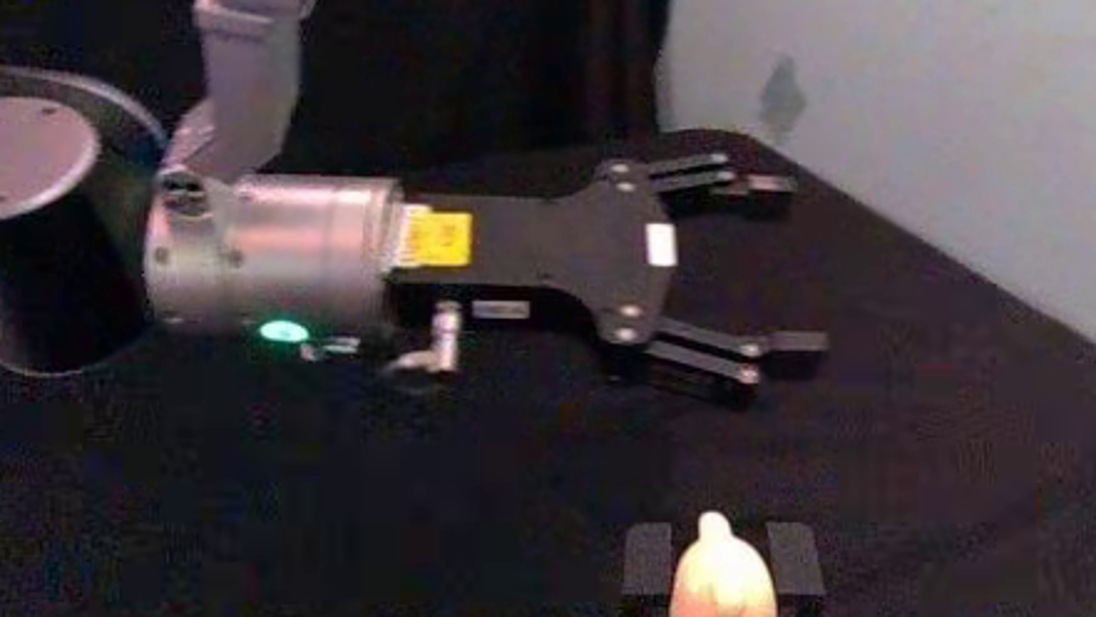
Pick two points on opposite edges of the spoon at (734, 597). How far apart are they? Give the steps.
Physical span: about 1.5 cm
Edge pixels: (672, 597), (776, 597)
Apparent span = 776 - 672 = 104 px
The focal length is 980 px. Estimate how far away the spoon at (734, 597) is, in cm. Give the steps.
Distance from the camera = focal length * physical span / apparent span = 980 * 1.5 / 104 = 14.1 cm
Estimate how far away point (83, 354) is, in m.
0.321
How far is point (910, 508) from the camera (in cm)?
42.1
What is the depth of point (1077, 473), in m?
0.439
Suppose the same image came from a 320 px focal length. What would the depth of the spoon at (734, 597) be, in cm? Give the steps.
Distance from the camera = focal length * physical span / apparent span = 320 * 1.5 / 104 = 4.6 cm
